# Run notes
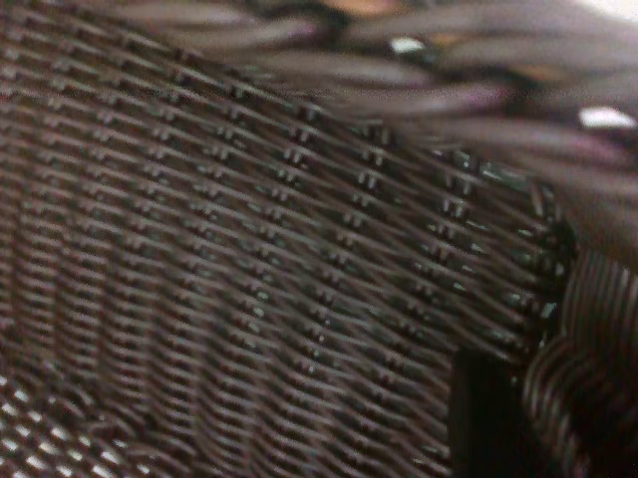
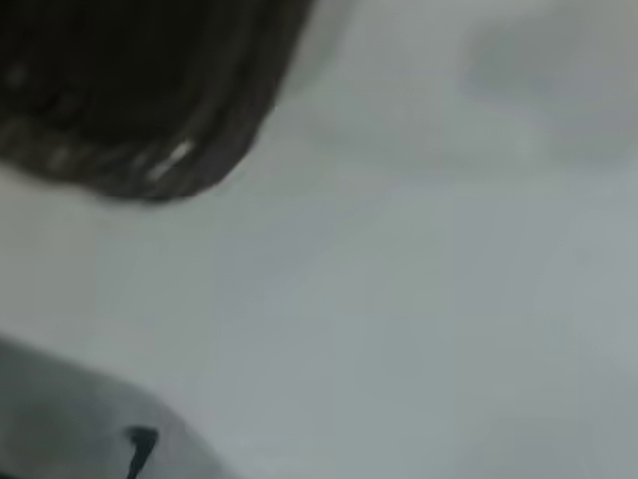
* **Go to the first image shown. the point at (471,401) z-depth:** 10.3 centimetres
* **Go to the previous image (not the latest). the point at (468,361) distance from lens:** 11.8 centimetres
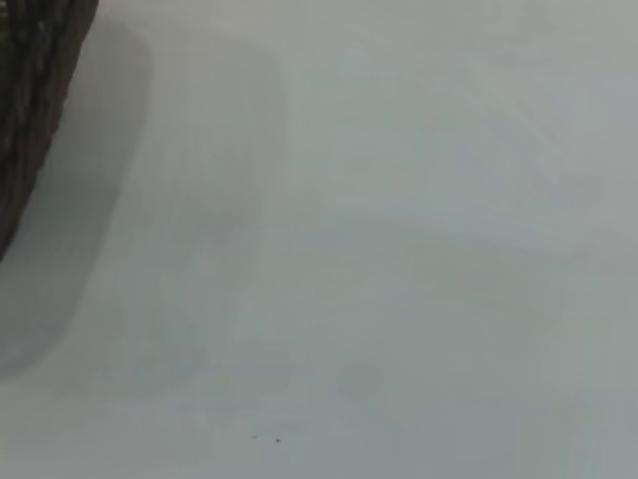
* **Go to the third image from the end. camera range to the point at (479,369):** 11.4 centimetres
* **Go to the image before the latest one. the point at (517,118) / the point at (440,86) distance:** 2.5 centimetres
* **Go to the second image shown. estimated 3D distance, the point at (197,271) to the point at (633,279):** 14.0 centimetres
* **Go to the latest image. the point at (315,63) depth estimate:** 56.3 centimetres
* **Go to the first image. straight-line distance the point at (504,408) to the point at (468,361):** 1.8 centimetres
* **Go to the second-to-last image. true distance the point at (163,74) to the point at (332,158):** 9.3 centimetres
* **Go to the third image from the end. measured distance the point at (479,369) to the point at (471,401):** 1.3 centimetres
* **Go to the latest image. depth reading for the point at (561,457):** 45.3 centimetres
